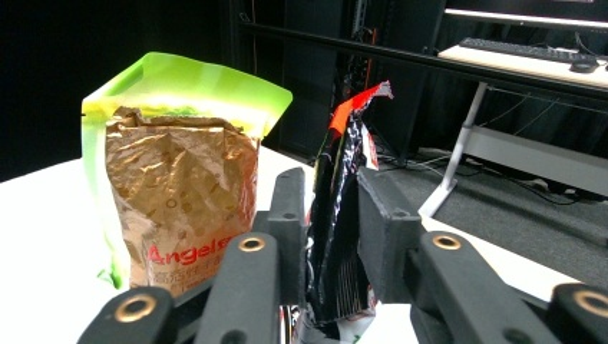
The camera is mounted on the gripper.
- farther from camera (the surface at (547,264) vs the surface at (93,108)): the surface at (547,264)
- farther target (the surface at (190,65), the red-and-black packet): the surface at (190,65)
- brown packet position in the image: (178,194)
